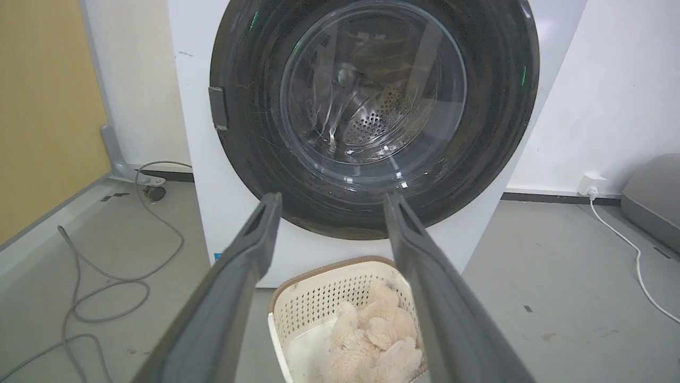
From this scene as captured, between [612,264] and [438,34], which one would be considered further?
[612,264]

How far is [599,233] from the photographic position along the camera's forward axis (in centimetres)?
103.9

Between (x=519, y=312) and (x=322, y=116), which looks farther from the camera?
(x=519, y=312)

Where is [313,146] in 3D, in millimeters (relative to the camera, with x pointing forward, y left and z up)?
(499, 50, 75)

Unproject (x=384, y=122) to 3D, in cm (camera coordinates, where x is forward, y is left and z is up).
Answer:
(49.4, -8.6, 12.0)

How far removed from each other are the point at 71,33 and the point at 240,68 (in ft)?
2.620

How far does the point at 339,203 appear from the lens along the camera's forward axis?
1.653 ft

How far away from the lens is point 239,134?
1.339ft

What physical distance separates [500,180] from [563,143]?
2.839ft

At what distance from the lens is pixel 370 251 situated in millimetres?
598

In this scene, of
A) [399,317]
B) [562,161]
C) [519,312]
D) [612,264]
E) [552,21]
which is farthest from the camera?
[562,161]

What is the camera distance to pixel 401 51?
1.364 ft

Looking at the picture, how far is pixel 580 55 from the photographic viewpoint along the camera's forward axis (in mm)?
905

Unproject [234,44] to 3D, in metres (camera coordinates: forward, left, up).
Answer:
(0.347, 0.142, 0.190)

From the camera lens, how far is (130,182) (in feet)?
3.194

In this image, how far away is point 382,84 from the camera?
457 millimetres

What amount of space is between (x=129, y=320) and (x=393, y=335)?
1.912 ft

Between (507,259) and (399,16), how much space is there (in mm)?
846

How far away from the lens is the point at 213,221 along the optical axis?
526 mm

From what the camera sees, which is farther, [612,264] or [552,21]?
[612,264]

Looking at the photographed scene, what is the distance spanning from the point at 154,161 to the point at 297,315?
88.2cm

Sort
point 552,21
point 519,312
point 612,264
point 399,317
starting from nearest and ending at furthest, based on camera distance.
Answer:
point 552,21 < point 399,317 < point 519,312 < point 612,264

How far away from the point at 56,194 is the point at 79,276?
0.939 feet
